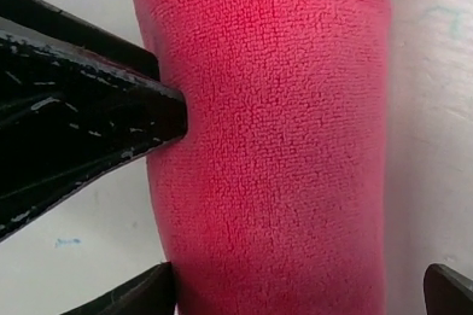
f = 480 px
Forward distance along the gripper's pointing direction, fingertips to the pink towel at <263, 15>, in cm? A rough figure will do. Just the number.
3
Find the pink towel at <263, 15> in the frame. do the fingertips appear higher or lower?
lower
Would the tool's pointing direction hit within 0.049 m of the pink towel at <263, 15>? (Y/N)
N
